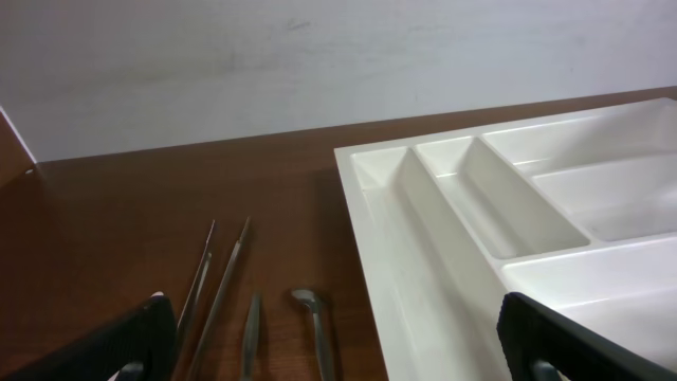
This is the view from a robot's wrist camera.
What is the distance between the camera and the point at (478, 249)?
It's about 265 mm away.
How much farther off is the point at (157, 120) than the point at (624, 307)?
325 mm more distance.
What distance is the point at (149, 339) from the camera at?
It's 83 mm away.
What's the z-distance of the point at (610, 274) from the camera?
256 mm from the camera.
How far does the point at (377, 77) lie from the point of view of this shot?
Estimated at 574 mm.
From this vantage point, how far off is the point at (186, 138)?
That's 603 mm.
